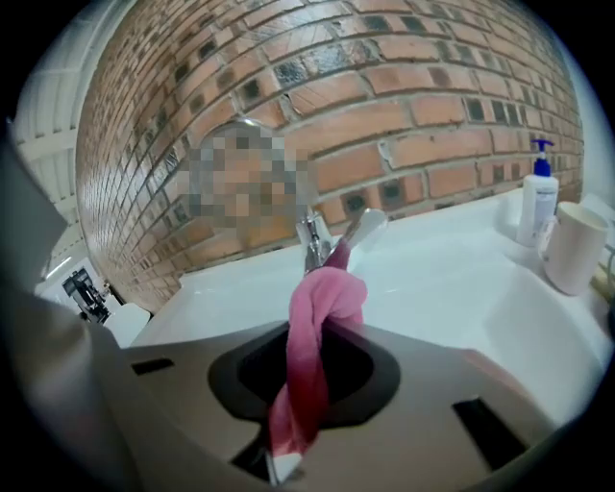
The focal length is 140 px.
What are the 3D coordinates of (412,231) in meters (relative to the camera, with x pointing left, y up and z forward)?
(-0.177, 0.022, 0.214)

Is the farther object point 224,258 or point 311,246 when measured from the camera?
point 224,258

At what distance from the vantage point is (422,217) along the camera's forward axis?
21.5 centimetres

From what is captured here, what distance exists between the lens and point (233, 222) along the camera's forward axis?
0.930ft

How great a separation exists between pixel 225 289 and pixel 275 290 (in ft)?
0.479

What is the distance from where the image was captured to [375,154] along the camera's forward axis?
190 mm

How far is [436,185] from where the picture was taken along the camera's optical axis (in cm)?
19.0

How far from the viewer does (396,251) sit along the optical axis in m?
0.212

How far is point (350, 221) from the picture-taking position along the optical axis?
24.7 cm

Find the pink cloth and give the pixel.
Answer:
(312,345)

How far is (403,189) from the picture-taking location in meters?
0.206

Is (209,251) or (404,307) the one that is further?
(209,251)

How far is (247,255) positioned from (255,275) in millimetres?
55

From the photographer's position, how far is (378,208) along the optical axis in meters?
0.228

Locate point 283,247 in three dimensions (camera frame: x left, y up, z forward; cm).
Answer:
(4.9, -0.7, 29.3)

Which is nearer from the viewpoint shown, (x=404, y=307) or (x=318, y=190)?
(x=404, y=307)

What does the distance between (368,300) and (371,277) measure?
36mm

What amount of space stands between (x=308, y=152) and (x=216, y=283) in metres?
0.360
